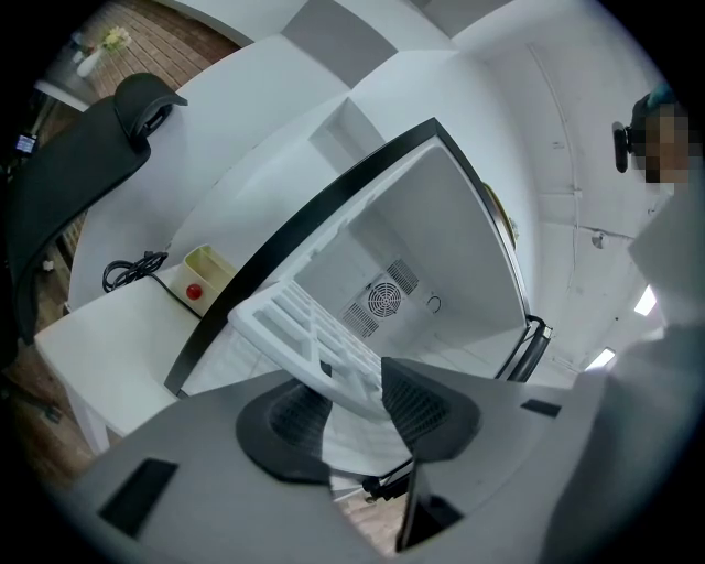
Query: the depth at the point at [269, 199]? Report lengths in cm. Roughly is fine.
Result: 49 cm
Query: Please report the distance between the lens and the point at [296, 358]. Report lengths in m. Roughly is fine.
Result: 0.07 m
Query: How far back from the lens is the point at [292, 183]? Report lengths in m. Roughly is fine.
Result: 0.51 m
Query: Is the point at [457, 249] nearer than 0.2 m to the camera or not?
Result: nope
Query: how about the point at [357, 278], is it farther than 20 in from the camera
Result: nope
